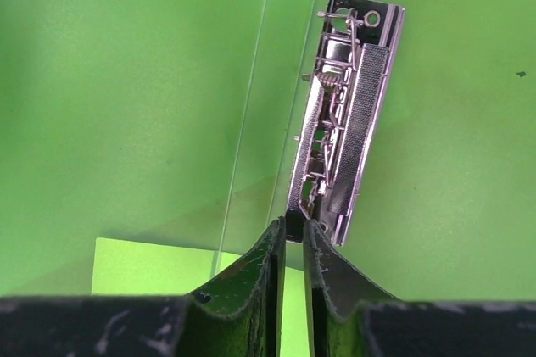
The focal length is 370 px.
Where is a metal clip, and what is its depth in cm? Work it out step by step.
Location: (347, 79)
Edge pixels: (305, 110), (374, 127)
Span in pixels = sqrt((374 - 305)**2 + (127 - 110)**2) = 71 px
Actual span ~ 2.9 cm
Distance from the camera = focal length * actual span / span in pixels = 370 * 2.9 / 71 = 15.1 cm
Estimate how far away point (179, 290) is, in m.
0.169
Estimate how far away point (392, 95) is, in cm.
15.5
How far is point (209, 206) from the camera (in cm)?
16.0
